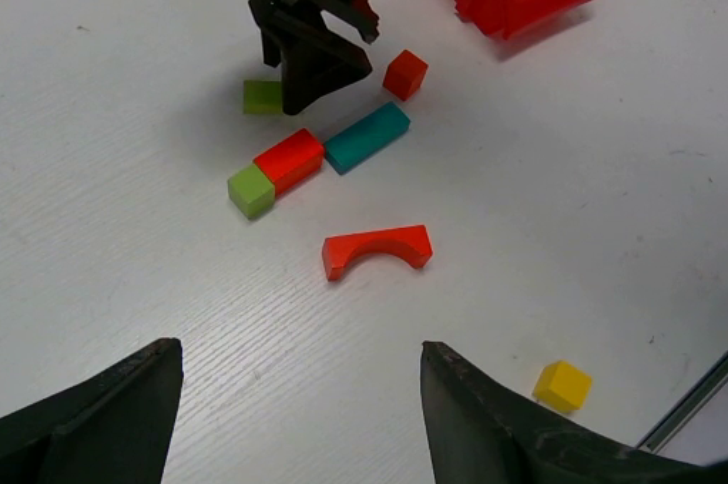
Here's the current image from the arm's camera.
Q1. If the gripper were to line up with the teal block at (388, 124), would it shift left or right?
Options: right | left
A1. right

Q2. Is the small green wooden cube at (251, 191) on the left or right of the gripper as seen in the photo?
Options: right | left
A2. left

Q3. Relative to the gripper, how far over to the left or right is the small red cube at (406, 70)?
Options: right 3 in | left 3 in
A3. right 3 in

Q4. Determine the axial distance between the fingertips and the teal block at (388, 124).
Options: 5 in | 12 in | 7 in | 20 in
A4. 12 in

